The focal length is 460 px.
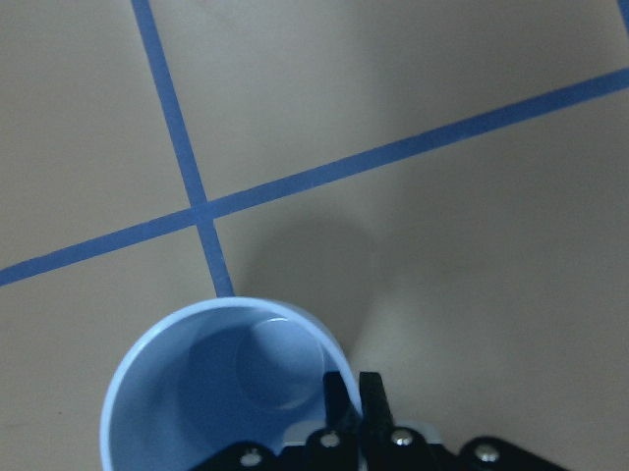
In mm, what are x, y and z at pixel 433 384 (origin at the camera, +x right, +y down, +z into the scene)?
(61, 77, 238)

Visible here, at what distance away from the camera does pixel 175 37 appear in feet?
0.823

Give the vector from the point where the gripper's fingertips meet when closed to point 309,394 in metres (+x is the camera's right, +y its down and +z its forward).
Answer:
(-0.016, 0.022, 0.069)

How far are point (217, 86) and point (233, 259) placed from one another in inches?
3.74

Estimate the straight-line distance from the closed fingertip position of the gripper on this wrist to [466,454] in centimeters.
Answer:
6.0

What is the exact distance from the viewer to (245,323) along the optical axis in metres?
0.223

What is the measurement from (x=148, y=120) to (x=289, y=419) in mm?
177

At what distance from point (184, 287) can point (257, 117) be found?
10.2 centimetres

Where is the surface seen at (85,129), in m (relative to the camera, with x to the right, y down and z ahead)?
(-0.131, -0.061, 0.257)

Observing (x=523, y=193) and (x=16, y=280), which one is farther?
(x=16, y=280)

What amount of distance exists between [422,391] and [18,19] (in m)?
0.309

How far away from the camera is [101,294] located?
0.257 meters

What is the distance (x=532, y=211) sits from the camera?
9.13 inches

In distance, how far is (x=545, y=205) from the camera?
0.759 feet

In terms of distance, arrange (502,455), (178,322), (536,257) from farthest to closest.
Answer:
(536,257), (178,322), (502,455)

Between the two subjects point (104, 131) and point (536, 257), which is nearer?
point (536, 257)

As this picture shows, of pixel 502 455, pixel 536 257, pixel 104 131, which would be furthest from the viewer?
pixel 104 131

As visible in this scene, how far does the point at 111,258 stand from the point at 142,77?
10.3cm

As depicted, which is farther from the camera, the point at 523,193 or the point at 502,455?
the point at 523,193

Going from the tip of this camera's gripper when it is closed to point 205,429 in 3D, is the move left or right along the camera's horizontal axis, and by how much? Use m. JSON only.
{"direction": "left", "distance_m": 0.059}

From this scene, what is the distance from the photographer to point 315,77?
243 millimetres

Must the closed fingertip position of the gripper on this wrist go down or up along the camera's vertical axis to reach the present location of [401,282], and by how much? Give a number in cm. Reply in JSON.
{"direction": "up", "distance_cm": 3.4}

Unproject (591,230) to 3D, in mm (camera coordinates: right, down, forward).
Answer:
(138, -4, 229)

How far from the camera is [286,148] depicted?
0.805 feet

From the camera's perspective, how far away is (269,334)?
0.750 feet

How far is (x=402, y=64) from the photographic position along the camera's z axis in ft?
0.782

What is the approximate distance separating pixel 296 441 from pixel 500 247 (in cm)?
15.7
